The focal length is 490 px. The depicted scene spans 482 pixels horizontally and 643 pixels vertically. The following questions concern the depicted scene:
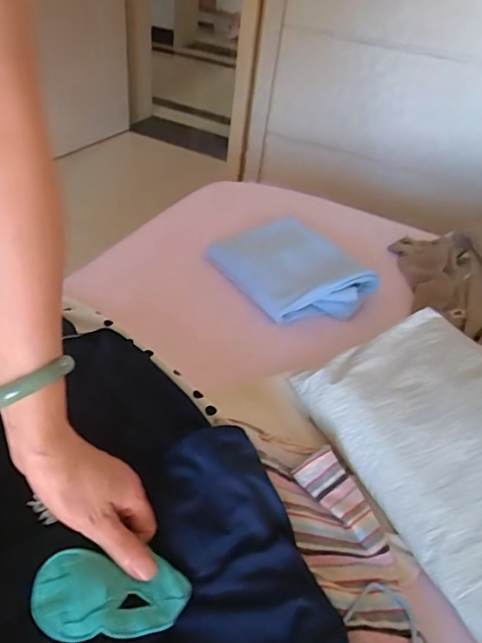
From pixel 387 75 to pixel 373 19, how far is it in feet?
0.389

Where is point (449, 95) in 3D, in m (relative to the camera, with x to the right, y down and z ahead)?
(0.445, -0.488, 1.120)

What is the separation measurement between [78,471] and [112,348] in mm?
206

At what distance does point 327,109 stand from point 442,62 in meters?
0.277

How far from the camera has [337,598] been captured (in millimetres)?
380

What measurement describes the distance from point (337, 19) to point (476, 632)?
46.95 inches

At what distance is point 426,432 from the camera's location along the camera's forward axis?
1.449ft

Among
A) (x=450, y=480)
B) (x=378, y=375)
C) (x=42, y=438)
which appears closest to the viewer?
(x=42, y=438)

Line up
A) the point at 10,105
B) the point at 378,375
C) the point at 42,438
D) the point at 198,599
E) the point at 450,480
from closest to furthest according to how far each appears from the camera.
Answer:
1. the point at 10,105
2. the point at 42,438
3. the point at 198,599
4. the point at 450,480
5. the point at 378,375

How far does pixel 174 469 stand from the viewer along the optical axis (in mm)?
404

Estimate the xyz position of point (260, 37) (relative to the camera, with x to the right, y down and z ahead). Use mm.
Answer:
(41, -676, 1192)

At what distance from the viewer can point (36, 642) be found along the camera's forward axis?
311mm

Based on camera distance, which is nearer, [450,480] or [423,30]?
[450,480]

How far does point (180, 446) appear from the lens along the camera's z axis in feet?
1.362

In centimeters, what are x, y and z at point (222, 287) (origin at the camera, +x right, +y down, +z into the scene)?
(-3.0, -4.7, 69.6)

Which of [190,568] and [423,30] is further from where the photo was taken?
[423,30]

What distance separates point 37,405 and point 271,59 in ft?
3.752

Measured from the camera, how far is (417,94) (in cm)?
115.3

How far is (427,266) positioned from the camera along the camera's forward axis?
0.740 meters

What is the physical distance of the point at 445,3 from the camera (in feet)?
3.425

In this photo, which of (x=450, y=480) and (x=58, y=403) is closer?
(x=58, y=403)

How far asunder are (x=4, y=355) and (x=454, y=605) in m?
0.387

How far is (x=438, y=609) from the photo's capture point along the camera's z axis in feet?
1.292
